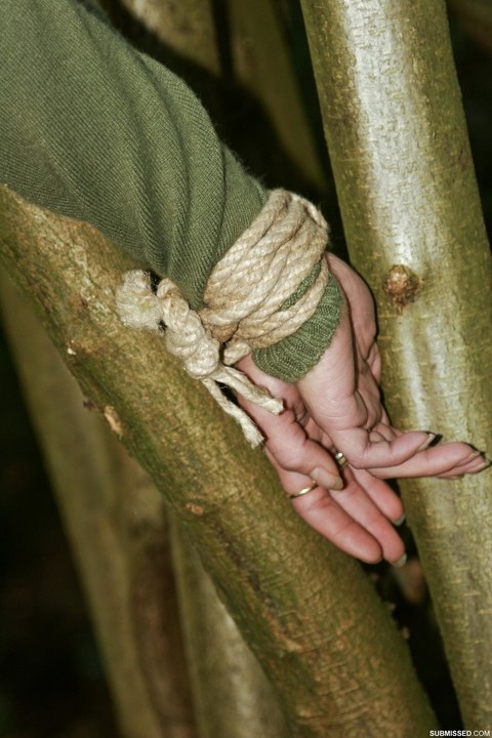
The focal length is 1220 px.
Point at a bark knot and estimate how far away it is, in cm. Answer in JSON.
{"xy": [402, 286], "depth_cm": 69.0}
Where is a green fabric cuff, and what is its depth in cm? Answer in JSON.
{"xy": [304, 339], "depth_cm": 67.0}
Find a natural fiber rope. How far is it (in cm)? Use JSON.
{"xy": [240, 300], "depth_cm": 65.5}
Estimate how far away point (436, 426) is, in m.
0.71
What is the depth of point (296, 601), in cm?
70.0
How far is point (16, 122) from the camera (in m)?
0.62
